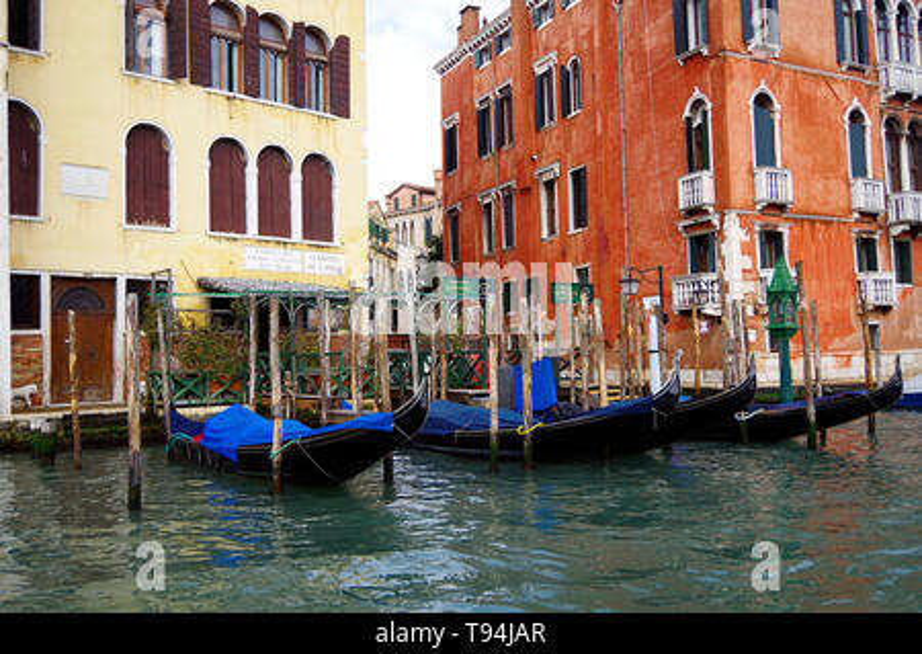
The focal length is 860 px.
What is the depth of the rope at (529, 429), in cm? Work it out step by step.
Endpoints: (515, 430), (543, 425)
Actual span ≈ 31.1 cm
Apparent span = √((543 − 515)² + (430 − 425)²) = 28 px
Depth = focal length × actual span / apparent span = 860 × 31.1 / 28 = 955.2 cm
